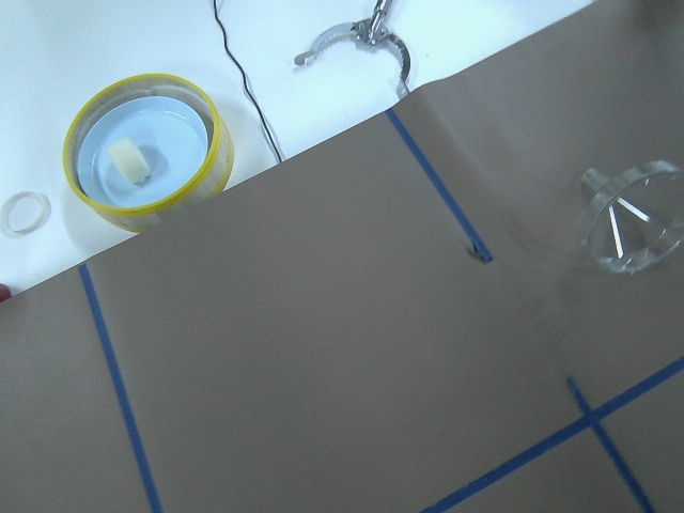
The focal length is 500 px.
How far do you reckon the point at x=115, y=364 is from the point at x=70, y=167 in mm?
241 mm.

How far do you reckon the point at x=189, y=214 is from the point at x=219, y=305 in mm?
116 mm.

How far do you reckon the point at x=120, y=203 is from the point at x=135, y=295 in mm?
124 mm.

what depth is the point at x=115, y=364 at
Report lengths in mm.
497 mm.

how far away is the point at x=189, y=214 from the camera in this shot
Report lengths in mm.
553 mm.

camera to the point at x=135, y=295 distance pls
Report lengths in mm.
521 mm.

